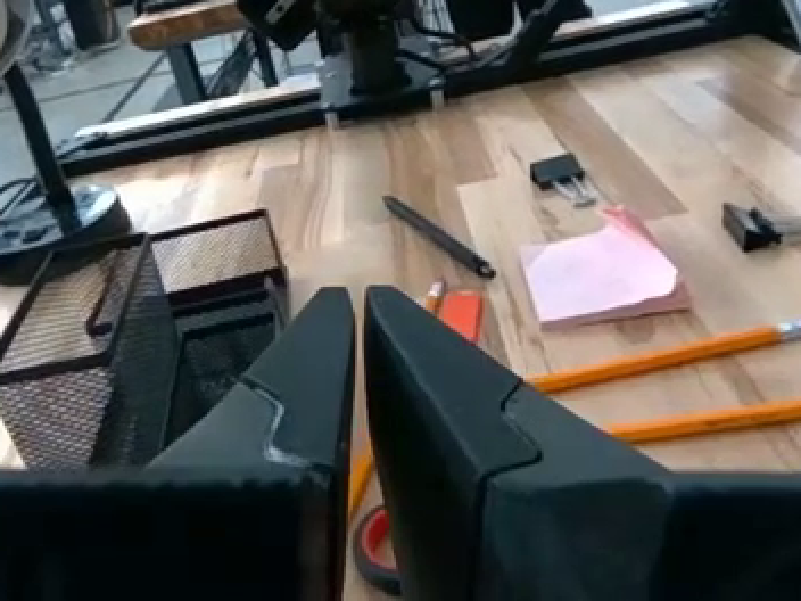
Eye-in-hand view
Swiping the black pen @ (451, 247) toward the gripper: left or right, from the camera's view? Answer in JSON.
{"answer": "left"}

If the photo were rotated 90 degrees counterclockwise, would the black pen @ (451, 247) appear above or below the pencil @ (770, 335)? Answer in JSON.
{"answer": "below"}

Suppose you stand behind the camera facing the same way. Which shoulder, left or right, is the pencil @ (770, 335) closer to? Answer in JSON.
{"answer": "right"}

